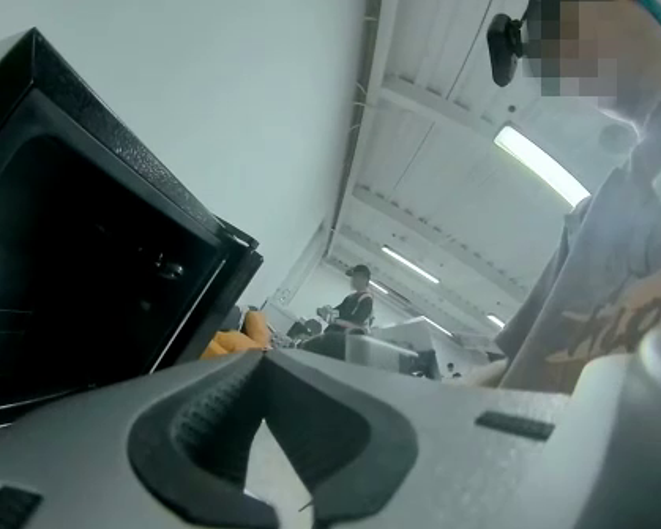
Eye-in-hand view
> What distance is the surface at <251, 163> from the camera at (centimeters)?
approx. 95.9 cm
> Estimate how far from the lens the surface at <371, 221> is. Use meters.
approx. 3.935 m
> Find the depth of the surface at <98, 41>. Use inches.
approx. 7.1 in
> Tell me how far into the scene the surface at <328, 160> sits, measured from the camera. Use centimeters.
approx. 208.0 cm
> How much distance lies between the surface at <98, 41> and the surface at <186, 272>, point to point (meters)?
approx. 0.472 m
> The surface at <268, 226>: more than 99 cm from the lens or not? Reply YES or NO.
YES
